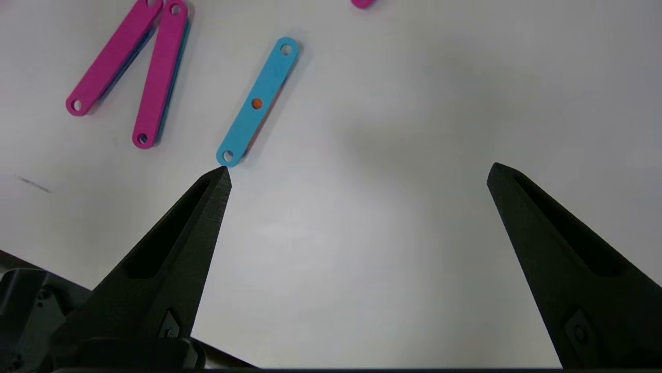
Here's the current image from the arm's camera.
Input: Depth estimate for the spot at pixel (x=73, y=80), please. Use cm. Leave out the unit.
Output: 30.4
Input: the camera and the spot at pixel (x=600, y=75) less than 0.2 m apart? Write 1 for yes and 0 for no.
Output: 0
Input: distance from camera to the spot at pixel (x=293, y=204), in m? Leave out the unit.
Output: 0.298
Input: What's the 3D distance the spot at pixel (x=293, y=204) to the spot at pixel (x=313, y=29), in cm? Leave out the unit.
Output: 15.0
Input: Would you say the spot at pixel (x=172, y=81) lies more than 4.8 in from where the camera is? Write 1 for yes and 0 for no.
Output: 1
